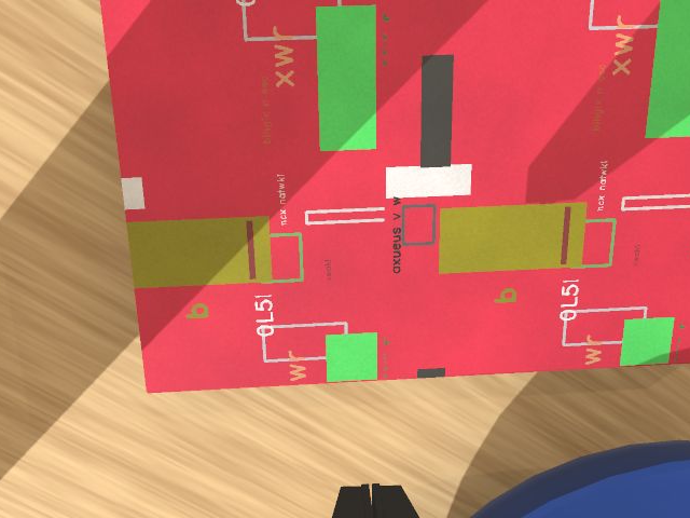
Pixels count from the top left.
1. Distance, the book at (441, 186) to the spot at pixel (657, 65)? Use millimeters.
66
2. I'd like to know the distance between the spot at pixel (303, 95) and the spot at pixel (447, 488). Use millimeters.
155
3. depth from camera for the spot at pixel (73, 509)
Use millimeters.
225
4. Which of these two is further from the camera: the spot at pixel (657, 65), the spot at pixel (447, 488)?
spot at pixel (447, 488)
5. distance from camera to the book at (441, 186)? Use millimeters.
179
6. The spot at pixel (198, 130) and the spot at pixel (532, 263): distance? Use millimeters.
103
